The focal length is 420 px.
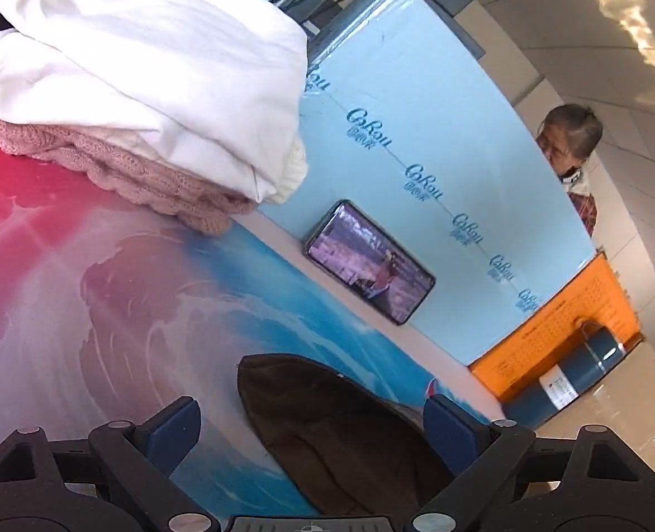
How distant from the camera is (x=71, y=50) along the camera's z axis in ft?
0.534

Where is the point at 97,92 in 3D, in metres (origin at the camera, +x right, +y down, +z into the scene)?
(-0.116, -0.092, 0.177)

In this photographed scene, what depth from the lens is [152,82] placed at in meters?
0.194

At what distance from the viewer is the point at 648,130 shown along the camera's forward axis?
255.6 cm

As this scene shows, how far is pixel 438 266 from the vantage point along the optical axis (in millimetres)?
507

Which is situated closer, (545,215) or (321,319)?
(321,319)

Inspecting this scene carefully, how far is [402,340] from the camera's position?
48.5 centimetres

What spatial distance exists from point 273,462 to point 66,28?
9.89 inches

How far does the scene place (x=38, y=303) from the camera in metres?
0.150

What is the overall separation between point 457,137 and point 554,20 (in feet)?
10.897

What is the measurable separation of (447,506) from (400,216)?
419 millimetres

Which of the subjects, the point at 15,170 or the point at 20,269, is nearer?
the point at 20,269

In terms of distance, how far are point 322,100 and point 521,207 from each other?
0.913 feet

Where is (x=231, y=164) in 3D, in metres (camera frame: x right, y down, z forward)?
(-0.057, -0.062, 0.241)

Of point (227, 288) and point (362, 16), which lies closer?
point (227, 288)

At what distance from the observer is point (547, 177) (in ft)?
1.524

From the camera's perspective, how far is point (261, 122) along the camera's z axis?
241 millimetres

